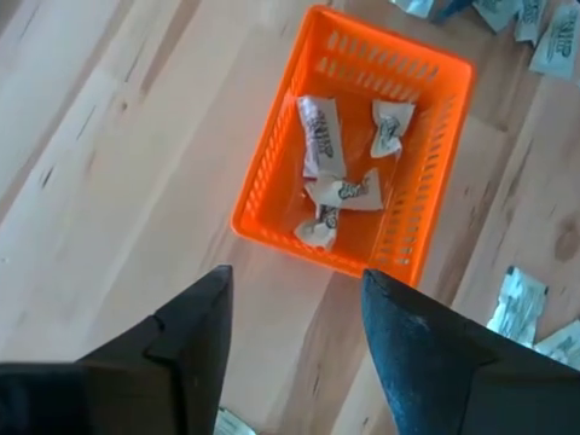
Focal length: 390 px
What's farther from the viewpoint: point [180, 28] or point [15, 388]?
Point [180, 28].
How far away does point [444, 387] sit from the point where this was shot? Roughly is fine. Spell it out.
Seven centimetres.
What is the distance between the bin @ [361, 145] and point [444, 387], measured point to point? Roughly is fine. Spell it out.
Twenty-four centimetres.
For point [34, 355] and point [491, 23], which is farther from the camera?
Point [491, 23].
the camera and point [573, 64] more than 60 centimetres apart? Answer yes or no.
No.
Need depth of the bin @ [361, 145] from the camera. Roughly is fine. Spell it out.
Twenty-nine centimetres.
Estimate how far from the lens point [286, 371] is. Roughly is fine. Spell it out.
Twenty-seven centimetres.
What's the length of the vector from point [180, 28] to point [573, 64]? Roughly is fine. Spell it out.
Thirty-one centimetres.
